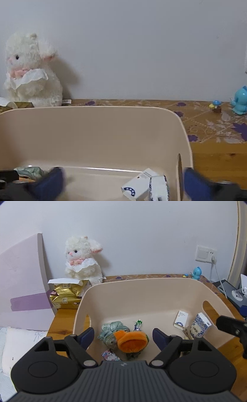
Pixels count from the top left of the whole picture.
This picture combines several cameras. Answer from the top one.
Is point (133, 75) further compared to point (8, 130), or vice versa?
point (133, 75)

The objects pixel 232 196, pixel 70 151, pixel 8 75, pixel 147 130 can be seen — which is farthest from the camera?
pixel 8 75

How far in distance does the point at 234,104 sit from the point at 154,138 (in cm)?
31.4

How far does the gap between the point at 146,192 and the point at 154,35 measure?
39.5 centimetres

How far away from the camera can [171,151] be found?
29.9 centimetres

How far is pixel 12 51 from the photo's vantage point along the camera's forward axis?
511mm

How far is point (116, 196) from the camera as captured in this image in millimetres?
317

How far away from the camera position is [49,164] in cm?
37.5

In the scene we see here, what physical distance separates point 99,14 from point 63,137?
350mm

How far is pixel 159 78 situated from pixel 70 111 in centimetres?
32.9

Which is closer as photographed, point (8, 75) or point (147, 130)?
point (147, 130)

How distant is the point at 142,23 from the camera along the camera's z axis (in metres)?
0.545

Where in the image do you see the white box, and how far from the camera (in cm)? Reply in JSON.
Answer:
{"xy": [135, 185], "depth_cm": 31.4}

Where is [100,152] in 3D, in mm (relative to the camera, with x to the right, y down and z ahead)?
(-38, 86, 357)

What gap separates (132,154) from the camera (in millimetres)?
351

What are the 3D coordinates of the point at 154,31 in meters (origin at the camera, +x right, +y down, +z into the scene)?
(0.078, -0.180, 0.548)

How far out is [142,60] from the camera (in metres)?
0.588

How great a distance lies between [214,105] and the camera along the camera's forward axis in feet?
1.750
